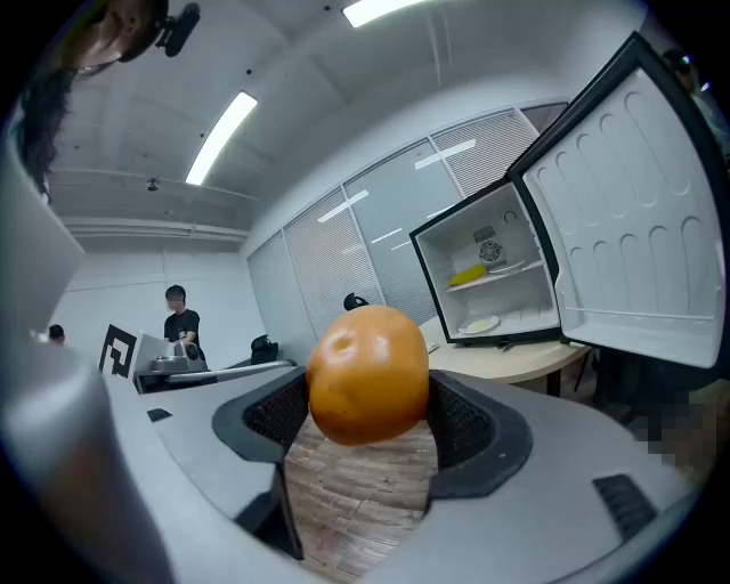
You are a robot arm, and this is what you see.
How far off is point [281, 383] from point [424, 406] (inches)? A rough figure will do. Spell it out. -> three inches
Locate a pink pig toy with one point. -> not in the image
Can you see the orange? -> yes
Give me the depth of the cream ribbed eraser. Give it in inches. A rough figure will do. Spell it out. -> no cream ribbed eraser in view
